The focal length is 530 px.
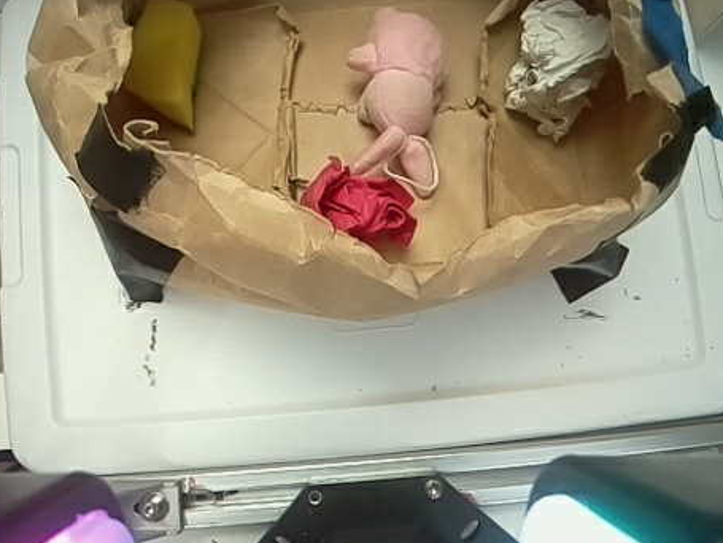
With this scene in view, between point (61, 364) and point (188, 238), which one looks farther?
point (61, 364)

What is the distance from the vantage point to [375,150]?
0.855 feet

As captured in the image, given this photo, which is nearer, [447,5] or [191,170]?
[191,170]

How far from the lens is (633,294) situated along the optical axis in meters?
0.29

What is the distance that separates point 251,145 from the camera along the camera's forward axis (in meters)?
0.29

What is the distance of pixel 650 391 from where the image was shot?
0.28 meters

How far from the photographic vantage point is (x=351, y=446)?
26.4 cm

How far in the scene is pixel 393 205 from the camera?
0.25 m

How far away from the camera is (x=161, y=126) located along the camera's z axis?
11.23 inches

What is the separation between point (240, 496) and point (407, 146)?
0.20m

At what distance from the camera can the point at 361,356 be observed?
10.71 inches

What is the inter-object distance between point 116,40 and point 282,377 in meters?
0.17

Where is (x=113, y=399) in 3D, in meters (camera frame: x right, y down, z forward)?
(-0.131, 0.067, 0.262)

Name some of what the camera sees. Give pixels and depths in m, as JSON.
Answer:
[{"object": "off-white crumpled paper wad", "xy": [558, 57], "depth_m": 0.258}, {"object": "small pale-pink plush bunny", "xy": [399, 83], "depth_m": 0.261}, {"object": "bright red crumpled cloth wad", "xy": [367, 202], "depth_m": 0.242}, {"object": "yellow sponge-like block", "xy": [166, 40], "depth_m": 0.266}]

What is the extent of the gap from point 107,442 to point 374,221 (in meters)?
0.18

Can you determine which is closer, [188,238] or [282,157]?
[188,238]

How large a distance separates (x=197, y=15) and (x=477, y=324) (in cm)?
23.1

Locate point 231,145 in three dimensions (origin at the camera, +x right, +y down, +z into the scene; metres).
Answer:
(-0.070, -0.069, 0.285)
